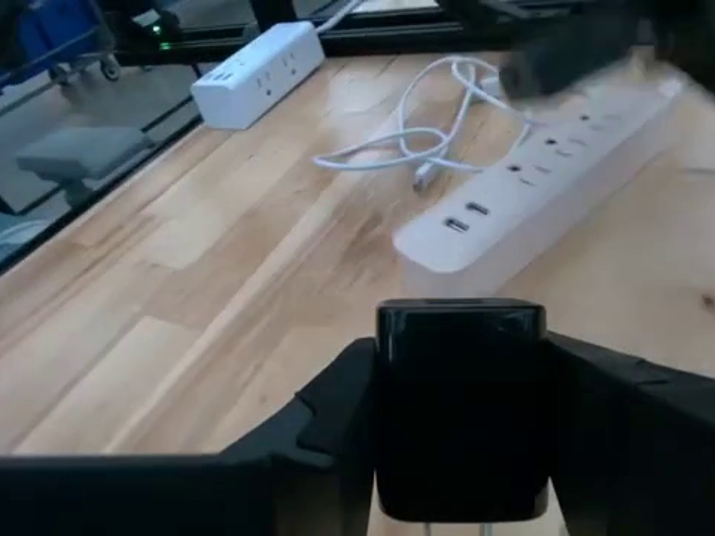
Looking at this photo, what's the depth of the spot at <388, 264>, in mm? Leave out the unit. Answer: 254
In terms of distance from the camera, does the spot at <325, 146> exceed the spot at <702, 273>? Answer: yes
How far apart are the spot at <245, 27> and the spot at <702, 273> in real space, point to point, in mm? Leave out the unit. Answer: 563
From the camera, how far is the spot at <237, 361>, in mm? Leave out the unit. Answer: 227
camera to the spot at <245, 27> distance pls
I need it in mm. Leave out the unit. Answer: 588
Find the distance between the spot at <99, 262> and the camera. I need it in mm. Leave out the unit. Answer: 321
How far away from the viewer does the spot at <115, 268> sit, in mm? Leave out the unit. Answer: 311
Estimate how far the spot at <115, 268> lies from the spot at <388, 264> in the physical scene. I need it in mm. Leave out the unit. Answer: 176
